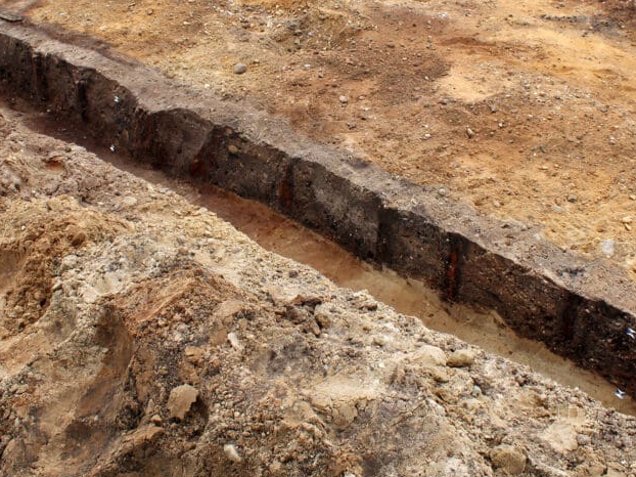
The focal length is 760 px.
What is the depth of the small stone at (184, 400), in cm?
261.3
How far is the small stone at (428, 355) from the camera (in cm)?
287.6
